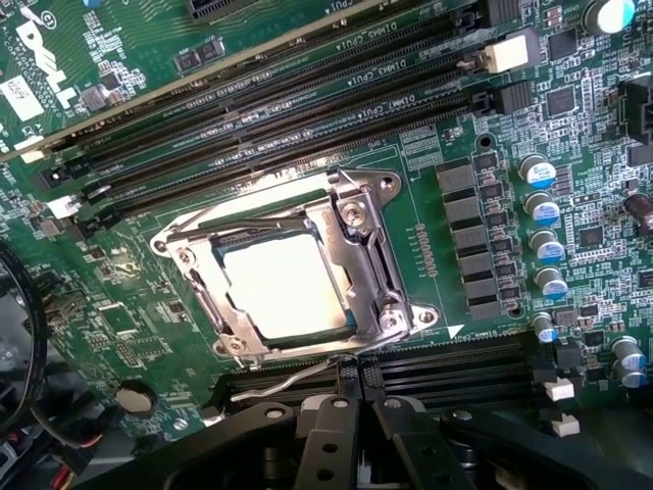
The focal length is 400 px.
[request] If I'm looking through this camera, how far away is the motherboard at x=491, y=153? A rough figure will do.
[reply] 12 cm
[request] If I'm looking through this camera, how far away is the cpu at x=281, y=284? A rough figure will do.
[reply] 15 cm
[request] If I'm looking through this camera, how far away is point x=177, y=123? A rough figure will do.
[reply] 13 cm
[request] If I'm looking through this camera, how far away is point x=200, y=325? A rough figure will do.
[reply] 18 cm
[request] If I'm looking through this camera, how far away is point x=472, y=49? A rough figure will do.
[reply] 11 cm
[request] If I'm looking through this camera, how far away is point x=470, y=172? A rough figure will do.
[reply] 12 cm
